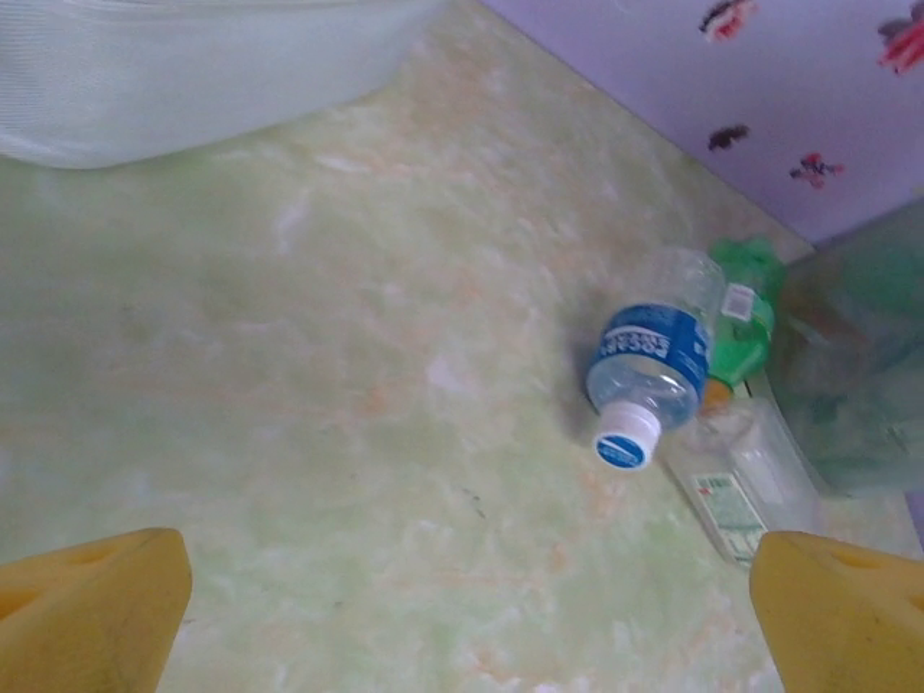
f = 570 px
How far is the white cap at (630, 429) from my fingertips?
My estimate: 8.1 in.
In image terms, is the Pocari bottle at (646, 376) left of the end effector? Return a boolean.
false
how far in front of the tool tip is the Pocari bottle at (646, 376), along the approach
7.3 in or so.
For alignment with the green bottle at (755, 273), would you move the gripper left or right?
Going by the photo, right.
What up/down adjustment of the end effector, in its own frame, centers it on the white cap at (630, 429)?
For the arm to point straight at the white cap at (630, 429), its up/down shift in the gripper frame is 4.0 in down.
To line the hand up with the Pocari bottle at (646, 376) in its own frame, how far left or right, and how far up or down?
You'd move 3.6 in right and 3.4 in down.
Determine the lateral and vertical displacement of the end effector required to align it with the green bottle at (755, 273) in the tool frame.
Move the gripper 8.3 in right and 3.3 in down.
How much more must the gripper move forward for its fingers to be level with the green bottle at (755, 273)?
Still 12.9 in.
